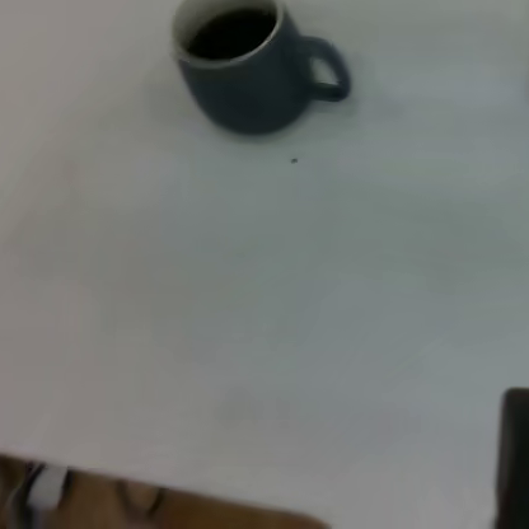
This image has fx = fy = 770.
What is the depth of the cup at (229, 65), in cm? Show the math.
Physical size ~ 8.6 cm
Opposite edges: (189, 86), (298, 31)
Apparent size = sqrt((298 - 189)**2 + (86 - 31)**2) = 122 px
Depth = focal length * physical size / apparent size = 770 * 8.6 / 122 = 54.3 cm
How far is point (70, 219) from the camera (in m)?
0.572
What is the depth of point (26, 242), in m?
0.568
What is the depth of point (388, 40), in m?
0.606
